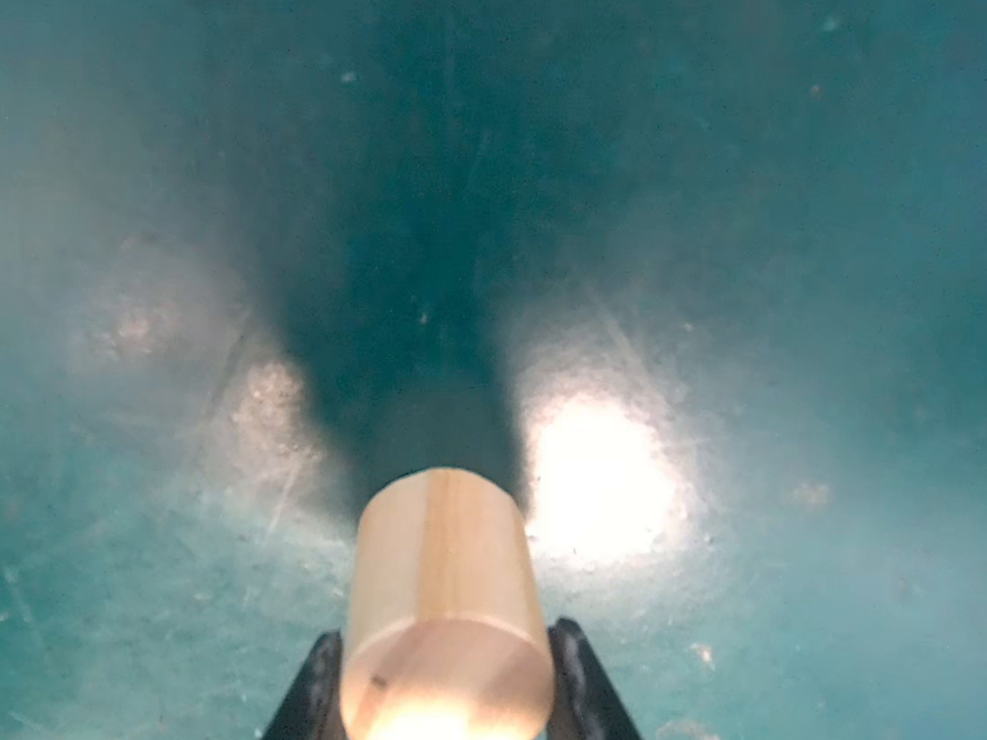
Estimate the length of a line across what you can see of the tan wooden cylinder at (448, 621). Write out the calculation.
True size ≈ 2.8 cm
Edge pixels: (350, 613), (545, 630)
Apparent size = √((545 - 350)² + (630 - 613)²) = 196 px
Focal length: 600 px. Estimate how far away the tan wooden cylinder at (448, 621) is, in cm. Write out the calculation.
Depth = focal length × true size / apparent size = 600 × 2.8 / 196 = 8.6 cm
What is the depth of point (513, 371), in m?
0.098
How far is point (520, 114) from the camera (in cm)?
8.3
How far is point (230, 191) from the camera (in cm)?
8.7
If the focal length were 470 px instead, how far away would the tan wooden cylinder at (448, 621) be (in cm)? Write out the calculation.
Depth = focal length × true size / apparent size = 470 × 2.8 / 196 = 6.7 cm
